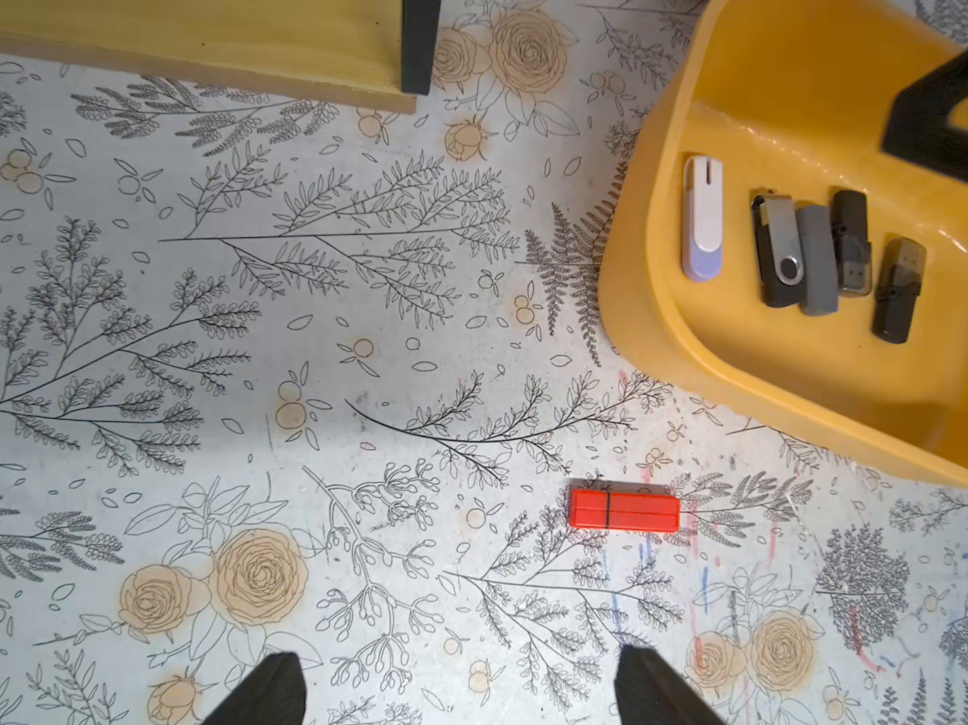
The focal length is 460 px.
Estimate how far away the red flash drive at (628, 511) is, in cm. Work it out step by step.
True span ~ 5.5 cm
Edge pixels: (570, 507), (679, 516)
Span in the image = sqrt((679 - 570)**2 + (516 - 507)**2) = 109 px
Distance from the camera = focal length * true span / span in the image = 460 * 5.5 / 109 = 23.2 cm
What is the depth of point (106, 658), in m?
0.184
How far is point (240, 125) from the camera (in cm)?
20.3
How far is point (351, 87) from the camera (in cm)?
20.3
